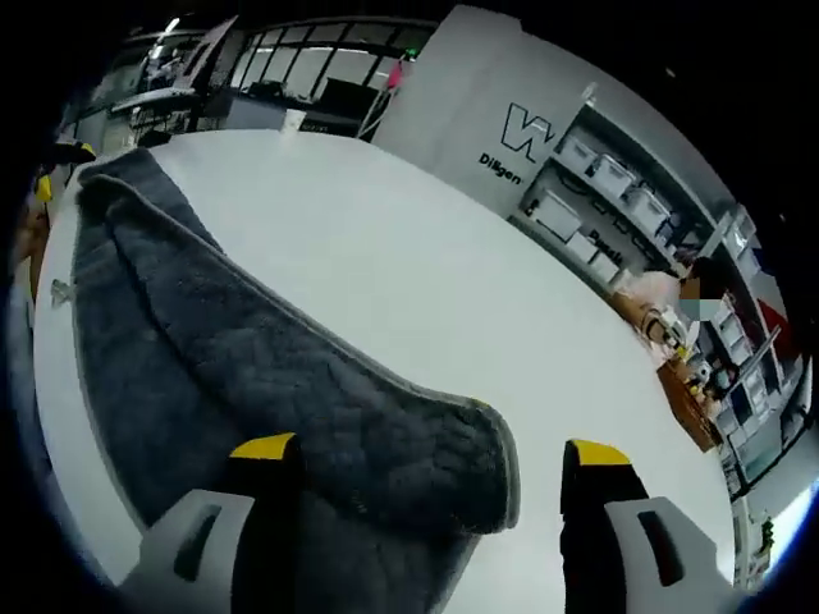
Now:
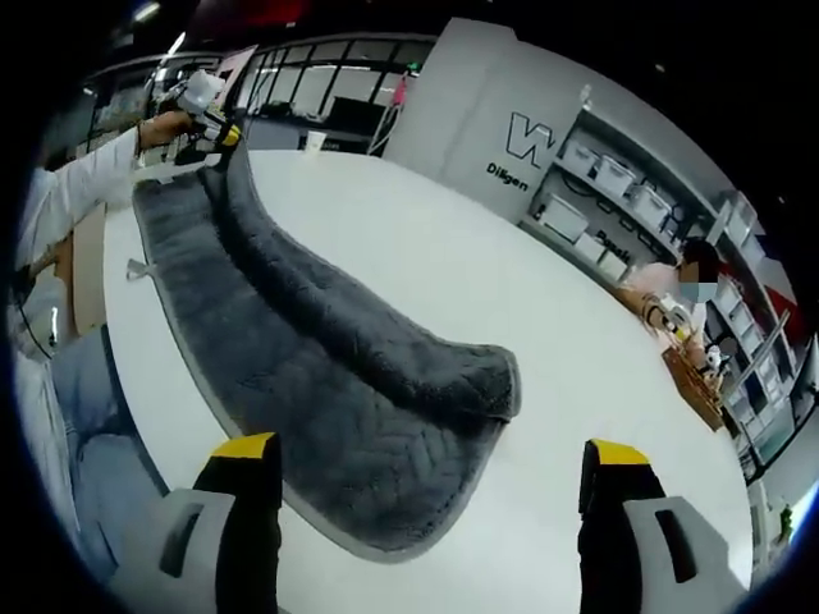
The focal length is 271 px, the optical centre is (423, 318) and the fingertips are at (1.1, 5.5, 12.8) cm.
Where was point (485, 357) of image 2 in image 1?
[470, 427]
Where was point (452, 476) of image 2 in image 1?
[415, 600]
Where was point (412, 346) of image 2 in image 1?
[362, 427]
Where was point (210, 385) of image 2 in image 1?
[115, 469]
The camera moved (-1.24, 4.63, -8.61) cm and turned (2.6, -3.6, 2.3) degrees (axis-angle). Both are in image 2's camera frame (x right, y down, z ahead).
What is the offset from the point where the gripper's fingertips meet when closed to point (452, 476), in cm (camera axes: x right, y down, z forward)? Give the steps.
Match in image 1: (415, 600)
Lens distortion: too large to triangulate
Depth: about 16.4 cm
Right of the camera: about 2.0 cm
Down from the camera: about 10.9 cm
Offset = (right, down, depth) - fingertips = (2.0, 10.9, 16.4) - (1.1, 5.5, 12.8) = (0.9, 5.4, 3.6) cm
If I closed now, would that point be between the fingertips? no
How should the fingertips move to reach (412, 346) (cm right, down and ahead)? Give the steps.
Match in image 1: (362, 427)
Lens distortion: small
Corrected for the turn = (362, 427) rotated by (-2.6, 3.6, -2.3) degrees = (383, 442)
Shift in y = 442 - 346 = 96 px
Pixels from centre = 442 - 318 = 124 px
Depth = (focal length * move down - pixels from centre * move ahead) / shift = (271 * 4.63 - 124 * (-8.61)) / 96 = (1254.73 - (-1067.64)) / 96 = 2322.37 / 96 = 24.2 cm
Right of the camera = (x - centre x) * depth / focal length = (412 - 423) * 24.2 / 271 = -1.0 cm
Down from the camera = (y - centre y) * depth / focal length = (346 - 318) * 24.2 / 271 = 2.5 cm
Offset = (right, down, depth) - fingertips = (-1.0, 2.5, 24.2) - (1.1, 5.5, 12.8) = (-2.1, -3.0, 11.4) cm
If I closed now, would that point be between the fingertips? no
